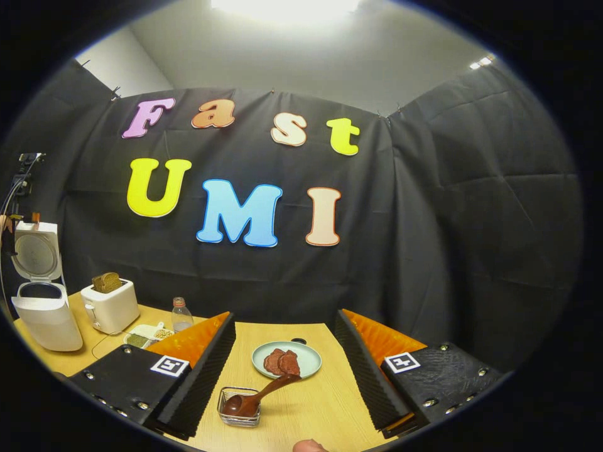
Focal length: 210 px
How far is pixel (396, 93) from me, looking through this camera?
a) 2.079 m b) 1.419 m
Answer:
b
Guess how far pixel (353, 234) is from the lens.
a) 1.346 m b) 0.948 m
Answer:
b
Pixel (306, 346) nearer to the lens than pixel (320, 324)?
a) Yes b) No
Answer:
a
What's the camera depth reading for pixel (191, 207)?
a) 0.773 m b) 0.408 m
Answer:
a
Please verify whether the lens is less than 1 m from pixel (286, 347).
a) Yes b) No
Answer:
a
